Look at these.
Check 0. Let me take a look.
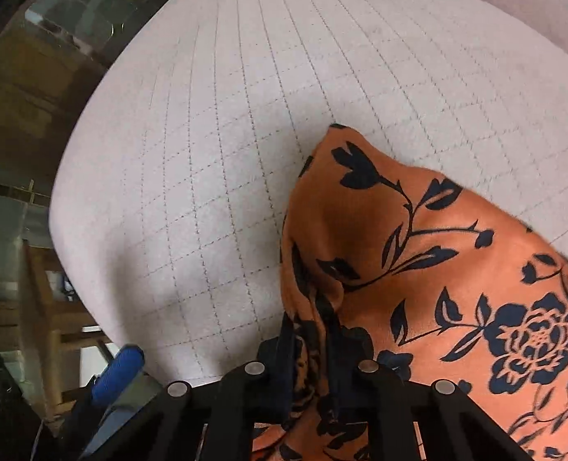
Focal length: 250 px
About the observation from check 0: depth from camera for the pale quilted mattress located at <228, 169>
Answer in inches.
Along the camera's viewing axis, the pale quilted mattress located at <228, 169> is 7.2 inches out.
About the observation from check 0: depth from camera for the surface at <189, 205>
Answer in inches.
The distance from the camera to the surface at <189, 205> is 7.4 inches.
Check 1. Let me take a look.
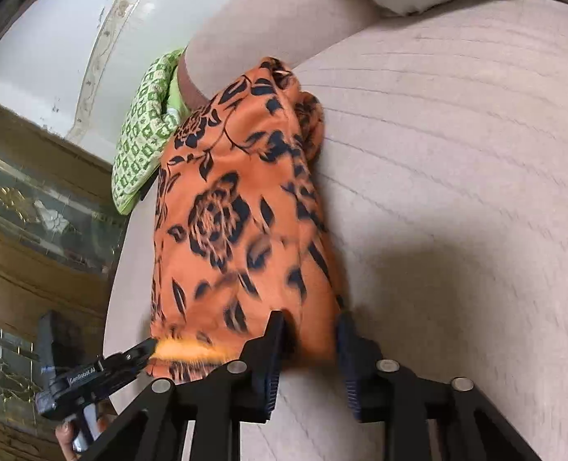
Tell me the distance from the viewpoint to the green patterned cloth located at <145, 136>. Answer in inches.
As far as I can tell, the green patterned cloth located at <145, 136> is 22.9 inches from the camera.
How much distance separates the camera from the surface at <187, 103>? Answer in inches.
In camera coordinates, the surface at <187, 103> has a depth of 21.5 inches.
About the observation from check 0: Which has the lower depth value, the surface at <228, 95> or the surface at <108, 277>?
The surface at <228, 95> and the surface at <108, 277> differ in depth, and the closer of them is the surface at <228, 95>.
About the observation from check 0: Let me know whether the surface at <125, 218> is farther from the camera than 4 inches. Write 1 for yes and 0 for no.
1
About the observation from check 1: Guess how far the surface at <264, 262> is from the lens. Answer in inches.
The range from the camera to the surface at <264, 262> is 5.4 inches.
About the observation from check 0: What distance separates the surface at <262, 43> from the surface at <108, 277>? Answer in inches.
The Euclidean distance from the surface at <262, 43> to the surface at <108, 277> measures 11.2 inches.
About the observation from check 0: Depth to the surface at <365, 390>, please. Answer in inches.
The photo places the surface at <365, 390> at a depth of 2.5 inches.
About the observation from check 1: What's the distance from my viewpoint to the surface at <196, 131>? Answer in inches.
The scene depth at the surface at <196, 131> is 8.5 inches.
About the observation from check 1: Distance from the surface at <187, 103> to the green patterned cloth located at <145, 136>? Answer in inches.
A string stretched from the green patterned cloth located at <145, 136> to the surface at <187, 103> would measure 6.0 inches.
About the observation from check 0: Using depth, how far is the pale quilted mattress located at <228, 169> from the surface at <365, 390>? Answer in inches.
The distance of the pale quilted mattress located at <228, 169> from the surface at <365, 390> is about 6.5 inches.
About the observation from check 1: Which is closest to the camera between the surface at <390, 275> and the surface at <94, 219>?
Comparing how far the surface at <390, 275> and the surface at <94, 219> are from the camera, the nearer is the surface at <390, 275>.
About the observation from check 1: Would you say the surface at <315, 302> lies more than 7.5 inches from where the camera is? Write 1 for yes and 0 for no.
0
